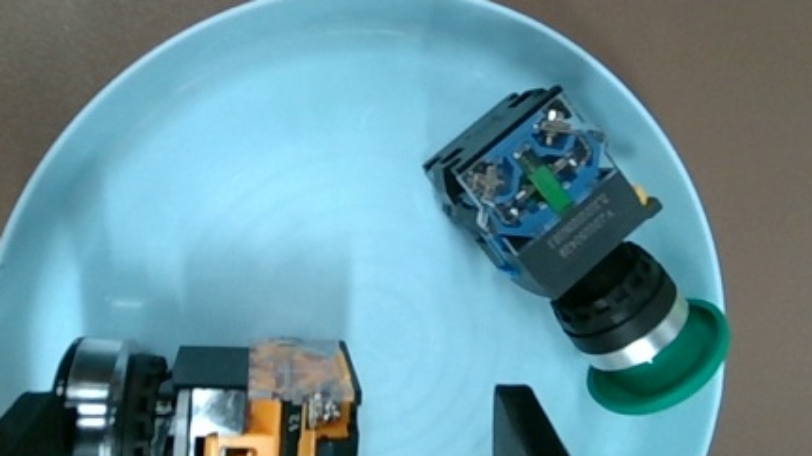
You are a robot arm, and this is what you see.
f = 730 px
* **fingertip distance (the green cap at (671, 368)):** 3.6in.
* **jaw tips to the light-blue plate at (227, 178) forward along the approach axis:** 0.9in.
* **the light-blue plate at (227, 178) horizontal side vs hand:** Left.
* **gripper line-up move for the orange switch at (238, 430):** Left by 0.3in / down by 0.0in.
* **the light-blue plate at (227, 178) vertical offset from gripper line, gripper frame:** Up by 1.9in.
